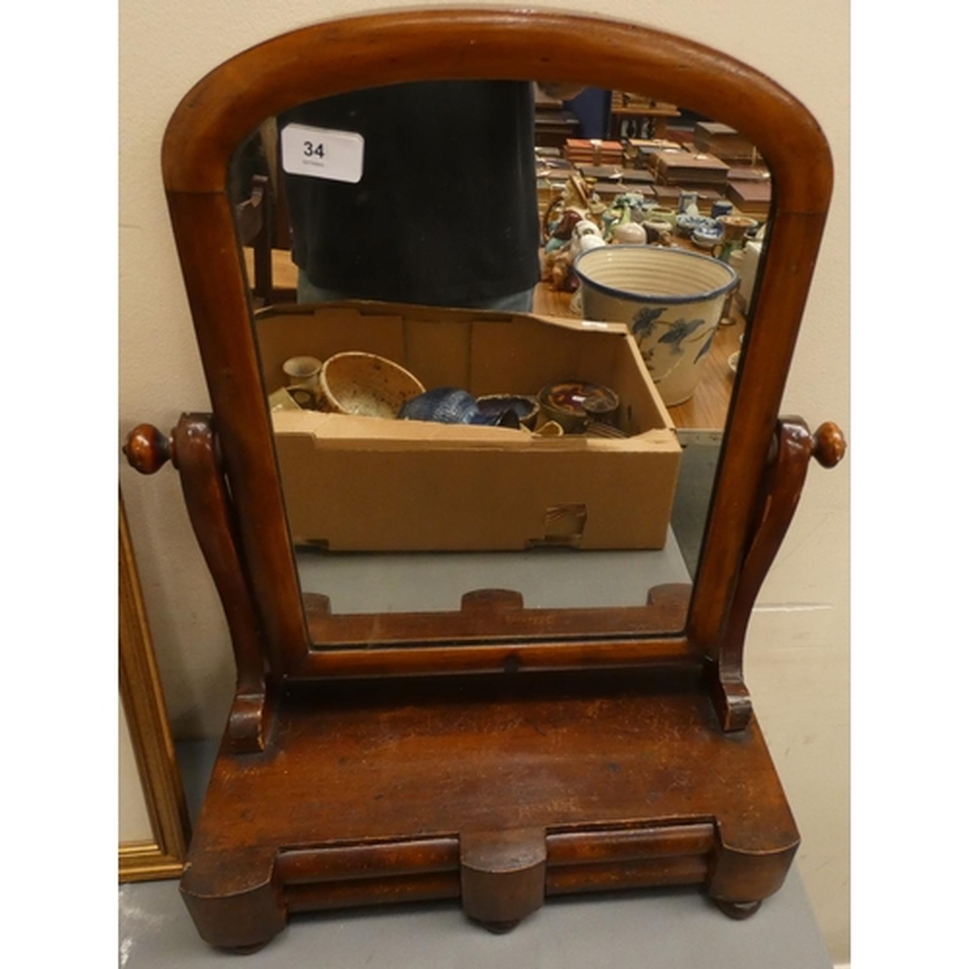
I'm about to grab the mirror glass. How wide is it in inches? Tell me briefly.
About 15.0 inches, judging by the image.
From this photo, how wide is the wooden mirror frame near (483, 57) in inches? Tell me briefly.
Close to 17.9 inches.
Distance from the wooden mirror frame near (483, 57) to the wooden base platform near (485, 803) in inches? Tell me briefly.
Estimated: 22.2 inches.
